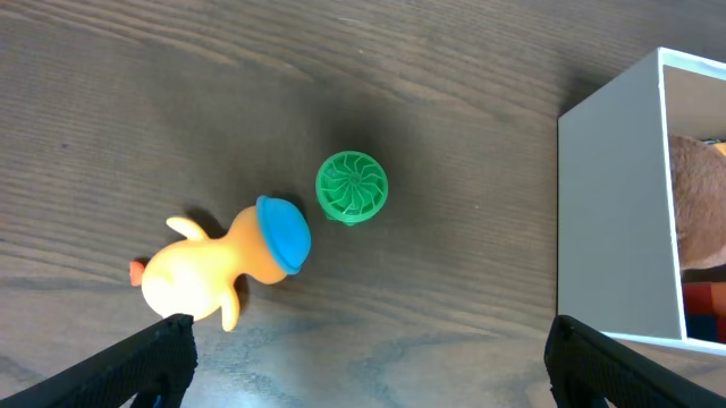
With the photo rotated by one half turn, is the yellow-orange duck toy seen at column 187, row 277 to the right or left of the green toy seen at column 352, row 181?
right

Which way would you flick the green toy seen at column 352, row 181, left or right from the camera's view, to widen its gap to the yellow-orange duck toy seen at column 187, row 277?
right

